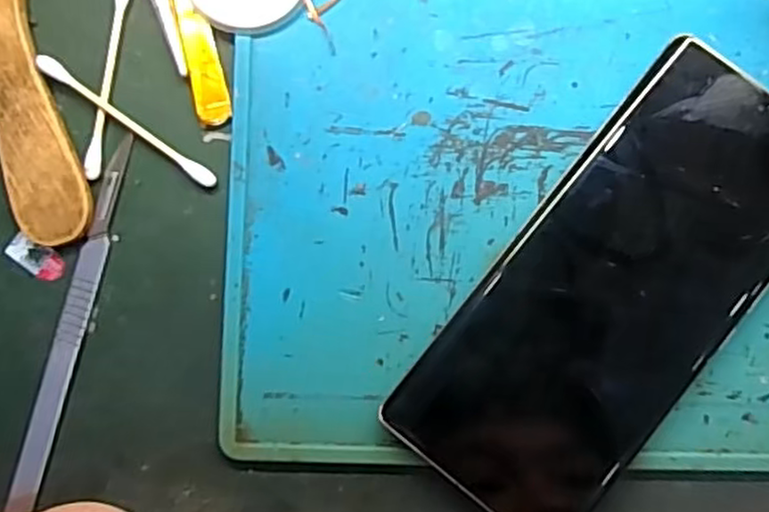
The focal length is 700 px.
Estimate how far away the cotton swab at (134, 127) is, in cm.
23.5
